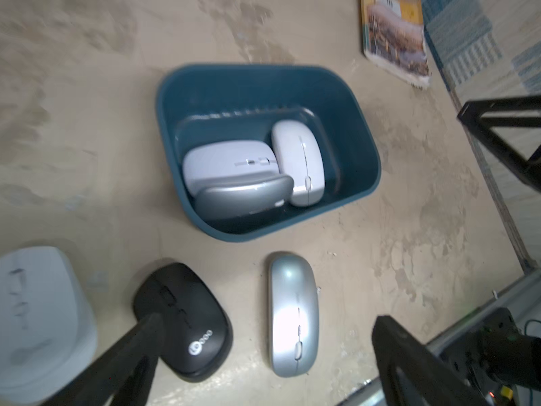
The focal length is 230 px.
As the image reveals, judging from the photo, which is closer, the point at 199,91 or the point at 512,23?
the point at 199,91

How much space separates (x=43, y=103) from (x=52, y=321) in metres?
0.181

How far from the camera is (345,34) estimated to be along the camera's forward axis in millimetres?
432

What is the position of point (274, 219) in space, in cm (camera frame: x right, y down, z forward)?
(0.4, 1.8, 26.8)

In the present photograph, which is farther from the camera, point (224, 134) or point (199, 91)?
point (224, 134)

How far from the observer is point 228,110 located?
276 mm

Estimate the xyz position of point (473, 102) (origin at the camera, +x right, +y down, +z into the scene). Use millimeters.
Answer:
(163, -76, 180)

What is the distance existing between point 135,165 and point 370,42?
1.562 feet

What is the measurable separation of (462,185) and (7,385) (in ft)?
2.153

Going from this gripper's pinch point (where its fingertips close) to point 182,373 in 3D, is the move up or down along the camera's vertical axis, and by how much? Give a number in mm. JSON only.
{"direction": "down", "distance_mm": 75}

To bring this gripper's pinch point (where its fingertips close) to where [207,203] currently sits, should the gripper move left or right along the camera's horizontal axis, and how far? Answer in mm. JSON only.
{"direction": "left", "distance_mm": 59}

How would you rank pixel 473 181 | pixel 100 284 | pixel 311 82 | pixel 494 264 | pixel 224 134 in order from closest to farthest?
pixel 100 284
pixel 224 134
pixel 311 82
pixel 494 264
pixel 473 181

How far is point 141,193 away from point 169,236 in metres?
0.048

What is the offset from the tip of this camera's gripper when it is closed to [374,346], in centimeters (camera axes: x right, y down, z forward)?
(4.5, 1.0, 0.3)

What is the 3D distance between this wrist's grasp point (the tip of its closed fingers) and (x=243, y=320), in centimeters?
15.1

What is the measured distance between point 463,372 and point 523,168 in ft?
0.995

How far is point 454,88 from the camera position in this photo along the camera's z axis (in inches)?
23.45

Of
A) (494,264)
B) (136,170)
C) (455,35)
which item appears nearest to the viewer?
(136,170)

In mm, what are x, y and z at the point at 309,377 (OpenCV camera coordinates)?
(41, 172, 244)

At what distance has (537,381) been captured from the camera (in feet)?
0.981

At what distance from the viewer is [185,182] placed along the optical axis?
232 mm

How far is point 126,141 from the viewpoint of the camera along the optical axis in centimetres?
22.8

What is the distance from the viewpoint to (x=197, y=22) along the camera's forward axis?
302mm

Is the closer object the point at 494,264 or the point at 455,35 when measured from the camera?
the point at 494,264

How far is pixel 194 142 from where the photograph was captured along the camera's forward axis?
252 millimetres

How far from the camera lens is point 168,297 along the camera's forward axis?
7.63 inches

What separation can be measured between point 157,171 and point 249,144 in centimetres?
10.2
